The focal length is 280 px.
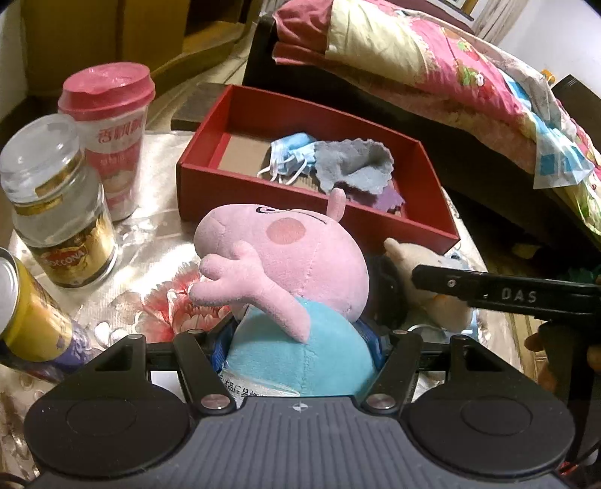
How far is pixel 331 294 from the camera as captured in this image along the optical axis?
115mm

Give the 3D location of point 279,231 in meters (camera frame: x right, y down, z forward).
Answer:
(-0.010, -0.010, 0.125)

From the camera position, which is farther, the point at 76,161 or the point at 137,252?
the point at 137,252

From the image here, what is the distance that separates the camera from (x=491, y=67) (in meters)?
0.426

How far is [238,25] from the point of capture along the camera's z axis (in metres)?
1.060

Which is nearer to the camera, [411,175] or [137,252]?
[137,252]

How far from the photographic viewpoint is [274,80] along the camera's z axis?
0.449 metres

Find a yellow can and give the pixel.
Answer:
(30, 316)

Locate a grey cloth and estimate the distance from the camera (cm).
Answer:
(349,162), 34.2 cm

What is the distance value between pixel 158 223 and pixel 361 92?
1.414 ft

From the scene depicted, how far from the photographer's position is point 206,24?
0.965 m

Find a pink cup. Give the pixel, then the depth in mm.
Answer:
(109, 132), 151 mm

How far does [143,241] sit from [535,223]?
3.293 ft

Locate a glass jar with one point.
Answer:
(56, 203)

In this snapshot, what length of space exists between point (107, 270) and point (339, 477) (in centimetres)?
23.2

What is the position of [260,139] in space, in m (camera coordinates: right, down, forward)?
(-0.055, -0.157, 0.361)

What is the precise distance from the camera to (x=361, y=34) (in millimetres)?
365

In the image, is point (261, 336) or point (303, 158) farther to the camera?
point (303, 158)

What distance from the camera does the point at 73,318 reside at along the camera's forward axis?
170 mm

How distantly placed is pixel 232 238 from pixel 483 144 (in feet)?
2.088

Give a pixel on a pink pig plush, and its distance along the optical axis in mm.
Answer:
(293, 260), 116 mm

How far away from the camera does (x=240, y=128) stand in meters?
0.354

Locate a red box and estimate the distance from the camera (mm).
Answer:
[301,196], 229 mm
